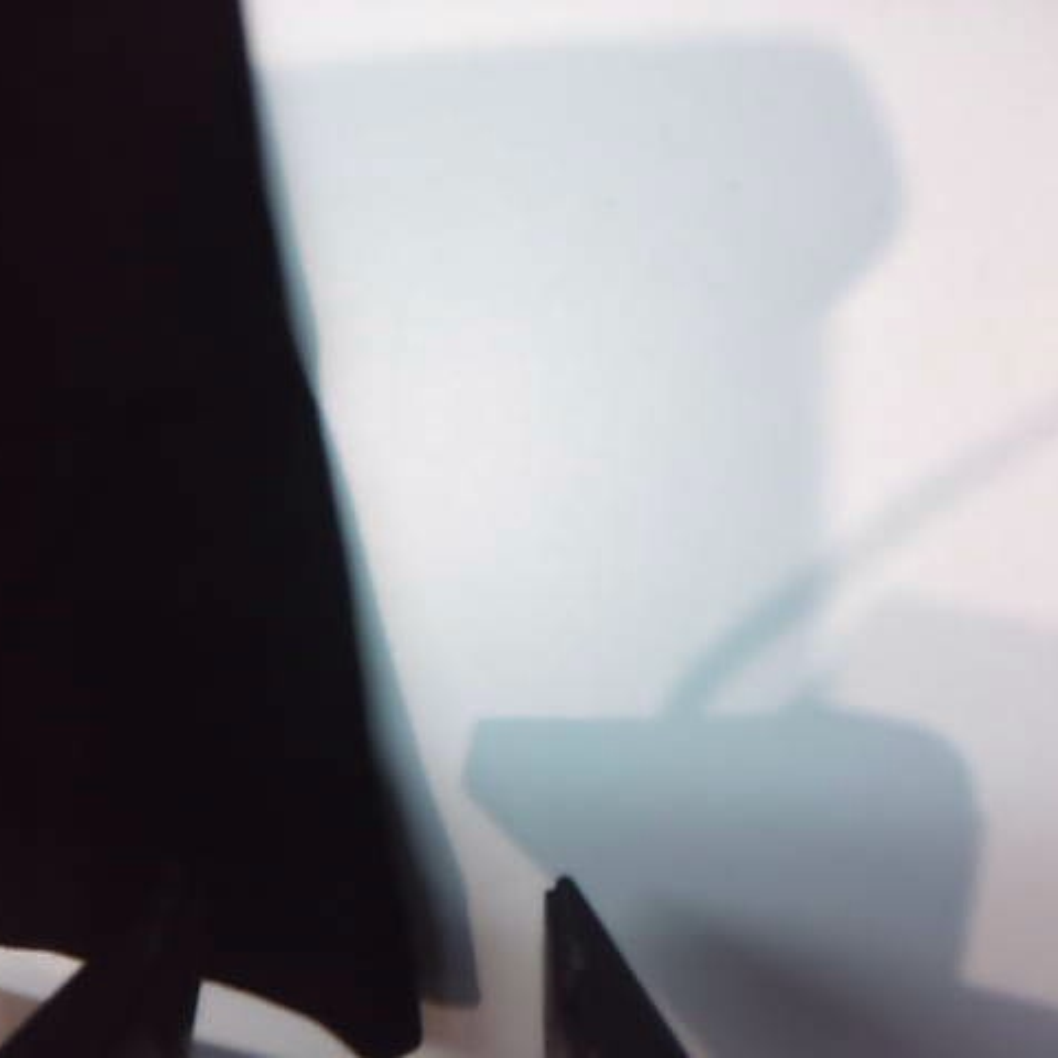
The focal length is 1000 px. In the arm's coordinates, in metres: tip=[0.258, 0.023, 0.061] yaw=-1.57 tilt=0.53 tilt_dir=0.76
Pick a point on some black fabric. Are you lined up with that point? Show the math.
Black fabric: at (56, 662)
Going straight down, the gripper lands at: (517, 769)
Offset right in the picture: about -0.074 m
Offset up in the picture: about 0.005 m
Picture right, in the arm's axes = (cos(yaw), sin(yaw)) = (cos(-1.57), sin(-1.57)) = (0.001, -1.000)
Picture up, in the arm's axes = (-sin(yaw), cos(yaw)) = (1.000, 0.001)
Move = offset right * picture right + offset up * picture up = -0.074 * (0.001, -1.000) + 0.005 * (1.000, 0.001) = (0.005, 0.074) m
New position = tip + move = (0.258, 0.023) + (0.005, 0.074) = (0.263, 0.097) m
Length of the move = sqrt(0.005^2 + 0.074^2) = 0.074 m
Lined up (within 0.02 m)? 0.074 >= 0.02, so no
